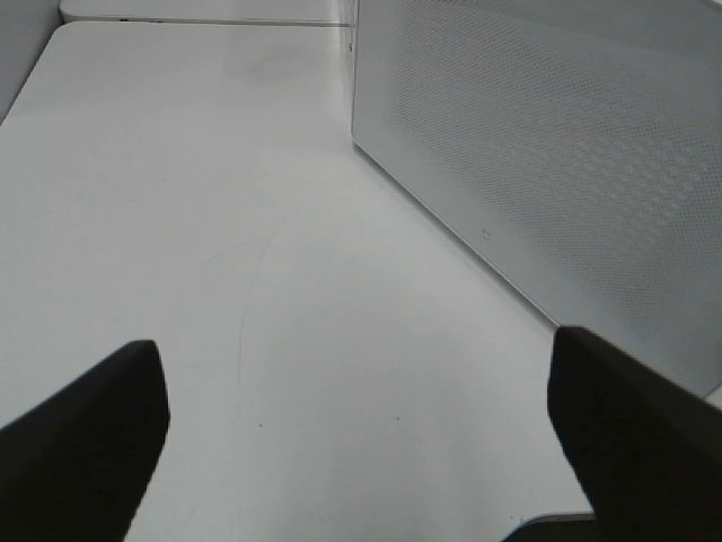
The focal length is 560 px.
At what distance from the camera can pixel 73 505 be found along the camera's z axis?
0.279ft

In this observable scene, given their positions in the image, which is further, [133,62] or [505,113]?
[133,62]

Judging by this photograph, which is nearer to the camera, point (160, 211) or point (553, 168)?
point (553, 168)

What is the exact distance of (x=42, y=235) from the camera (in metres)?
0.456

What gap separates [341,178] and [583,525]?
0.327 metres

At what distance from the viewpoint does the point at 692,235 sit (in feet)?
0.954

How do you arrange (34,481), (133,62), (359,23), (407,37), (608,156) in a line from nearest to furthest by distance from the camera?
(34,481) → (608,156) → (407,37) → (359,23) → (133,62)

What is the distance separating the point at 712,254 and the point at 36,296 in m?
0.440

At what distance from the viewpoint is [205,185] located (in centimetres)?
50.1

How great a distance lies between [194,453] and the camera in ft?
1.130

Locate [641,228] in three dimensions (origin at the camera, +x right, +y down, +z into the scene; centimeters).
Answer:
(15.8, -1.0, 31.5)

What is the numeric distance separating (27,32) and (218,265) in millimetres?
386

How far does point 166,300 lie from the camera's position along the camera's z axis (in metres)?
0.418

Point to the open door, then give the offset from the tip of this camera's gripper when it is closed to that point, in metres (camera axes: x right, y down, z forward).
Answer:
(542, 148), offset (0.115, -0.093, 0.229)

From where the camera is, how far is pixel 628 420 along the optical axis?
3.62 inches

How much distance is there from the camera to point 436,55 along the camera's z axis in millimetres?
394

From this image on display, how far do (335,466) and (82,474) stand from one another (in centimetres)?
27.4

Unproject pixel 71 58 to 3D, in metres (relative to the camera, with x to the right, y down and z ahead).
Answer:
(-0.320, -0.210, 0.627)
